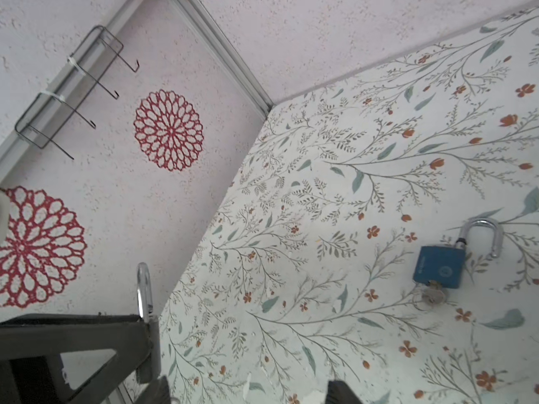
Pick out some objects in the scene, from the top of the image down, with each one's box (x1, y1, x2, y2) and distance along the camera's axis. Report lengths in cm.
1. metal hook rack: [14, 25, 140, 159]; 49.7 cm
2. blue padlock: [413, 217, 503, 289]; 26.7 cm

